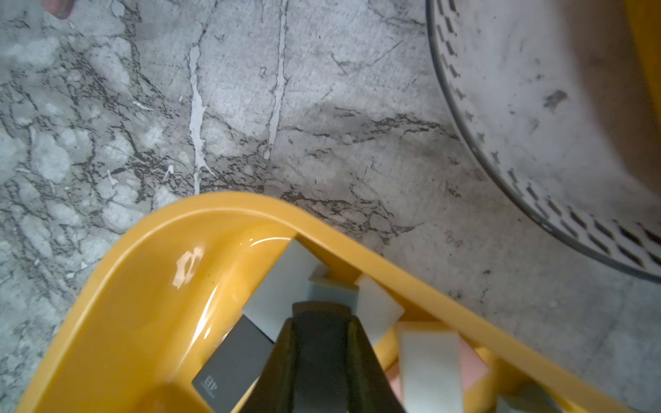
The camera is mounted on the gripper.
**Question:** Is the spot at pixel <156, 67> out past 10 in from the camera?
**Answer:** No.

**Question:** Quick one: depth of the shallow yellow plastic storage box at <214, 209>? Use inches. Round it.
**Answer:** 3 in.

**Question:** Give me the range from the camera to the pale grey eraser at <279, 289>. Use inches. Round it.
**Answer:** 5 in.

